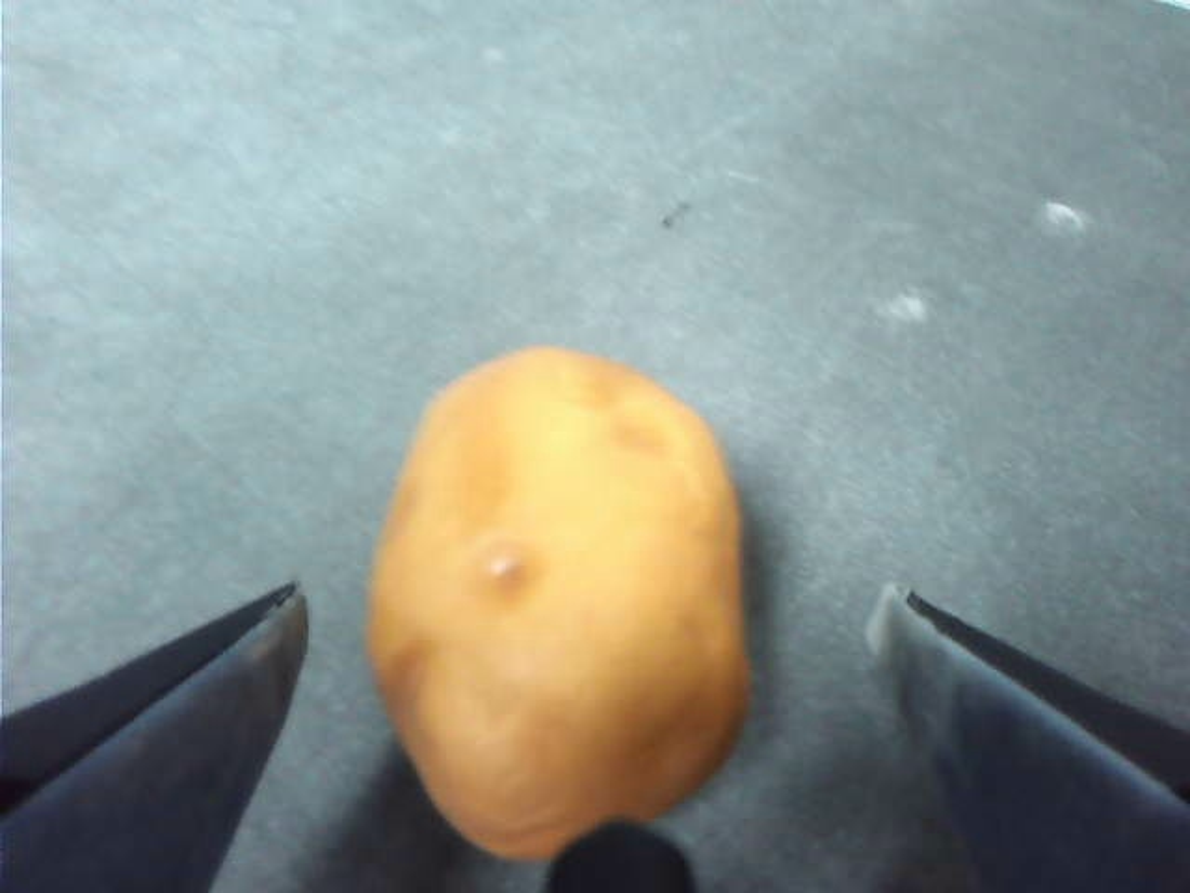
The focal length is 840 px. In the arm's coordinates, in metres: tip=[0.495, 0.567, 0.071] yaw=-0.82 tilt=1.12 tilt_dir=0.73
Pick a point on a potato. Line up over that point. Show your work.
Potato: pixel (558, 598)
Going straight down, the gripper lands at: (609, 605)
Offset right in the picture ≈ -0.008 m
Offset up in the picture ≈ -0.008 m
Picture right, in the arm's axes = (cos(yaw), sin(yaw)) = (cos(-0.82), sin(-0.82)) = (0.682, -0.731)
Picture up, in the arm's axes = (-sin(yaw), cos(yaw)) = (0.731, 0.682)
Move = offset right × picture right + offset up × picture up = -0.008 × (0.682, -0.731) + (-0.008) × (0.731, 0.682) = (-0.011, 0.000) m
Target = tip + move = (0.495, 0.567) + (-0.011, 0.000) = (0.484, 0.567) m
Distance to move = √((-0.011)² + 0.000²) = 0.011 m
Lined up before the move (within 0.02 m)? 0.011 < 0.02, so yes
